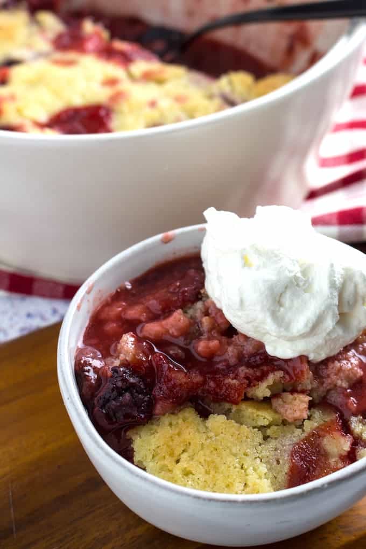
To pick up the dark berry piece located at 122,400, how wide is it across? Tell me briefly. I'd put it at 2.0 centimetres.
distance camera the dark berry piece located at 122,400
Tell me briefly. I'd say 37.6 centimetres.
